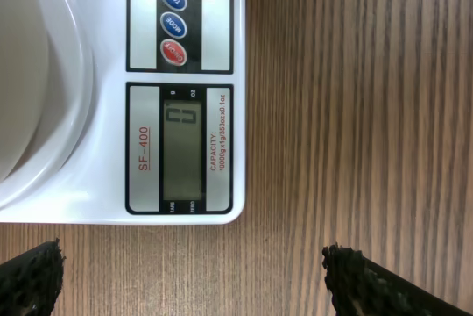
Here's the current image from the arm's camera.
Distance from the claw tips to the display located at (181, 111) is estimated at 8cm.
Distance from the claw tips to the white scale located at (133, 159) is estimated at 7cm.
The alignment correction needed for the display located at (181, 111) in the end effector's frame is 1cm to the left and 3cm up.
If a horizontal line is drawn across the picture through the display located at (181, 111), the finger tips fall below it.
